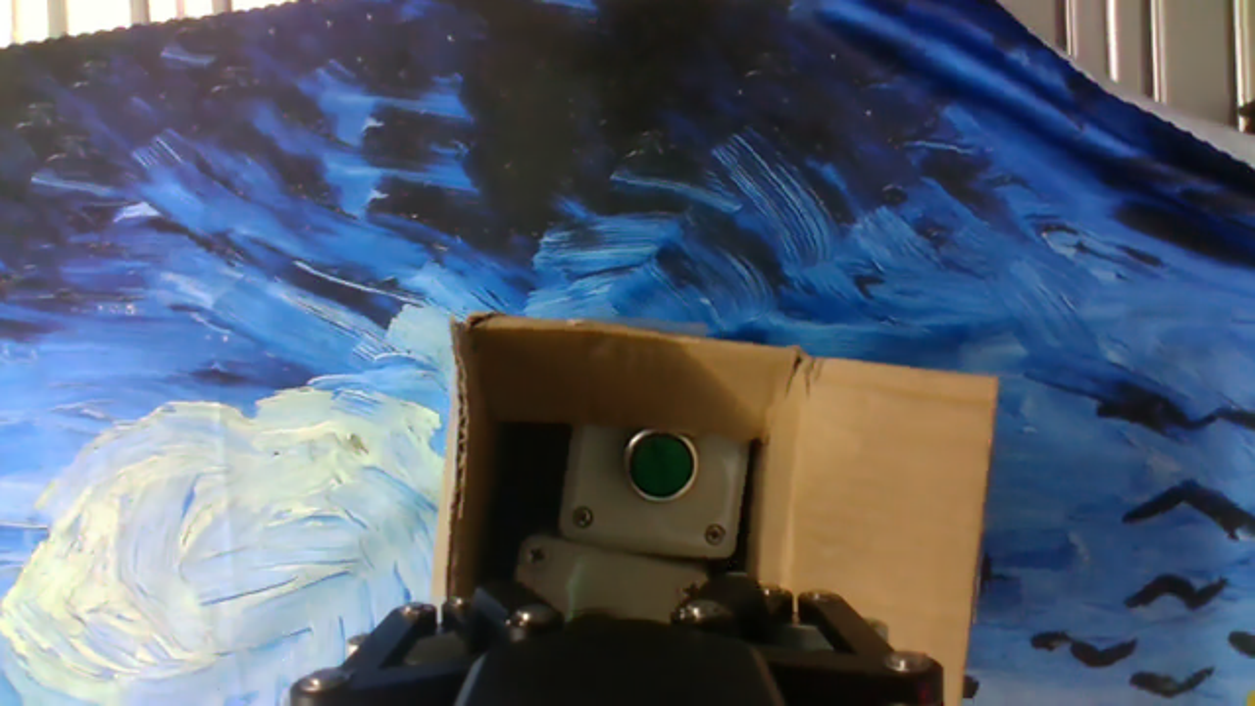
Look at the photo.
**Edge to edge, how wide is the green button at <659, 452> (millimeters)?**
26

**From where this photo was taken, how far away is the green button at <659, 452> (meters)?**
0.341

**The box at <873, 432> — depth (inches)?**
10.9

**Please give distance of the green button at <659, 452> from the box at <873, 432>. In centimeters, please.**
9.1

